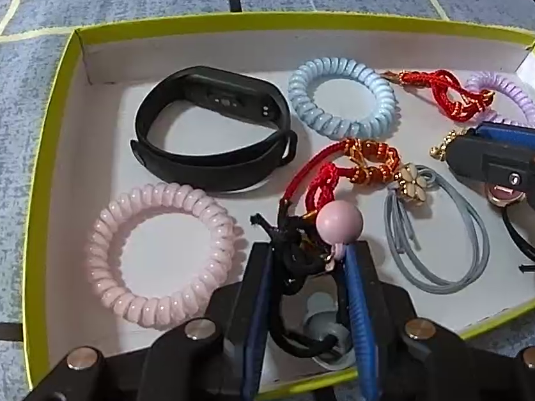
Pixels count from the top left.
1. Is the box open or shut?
Open
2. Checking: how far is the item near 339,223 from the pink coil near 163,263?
Approximately 6.3 centimetres.
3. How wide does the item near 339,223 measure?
About 1.5 centimetres, judging by the image.
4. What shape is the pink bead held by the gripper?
The pink bead is round like a ball.
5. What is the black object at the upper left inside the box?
A fitness band
